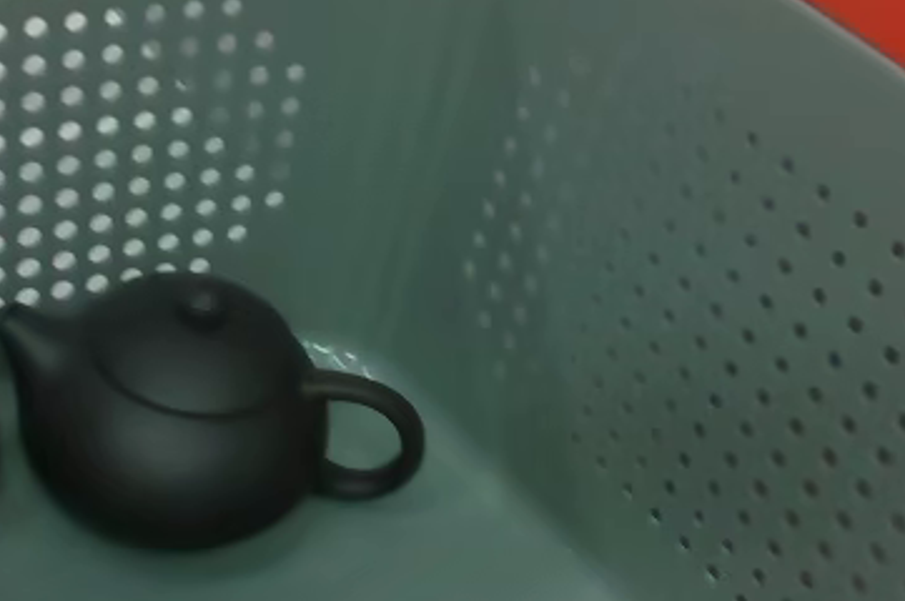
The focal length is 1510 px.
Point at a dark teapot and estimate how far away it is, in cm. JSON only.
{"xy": [171, 401], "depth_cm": 36.5}
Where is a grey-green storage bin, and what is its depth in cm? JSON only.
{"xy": [705, 584], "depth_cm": 37.3}
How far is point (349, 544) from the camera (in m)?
0.404
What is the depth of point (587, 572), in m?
0.407
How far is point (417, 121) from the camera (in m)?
0.402
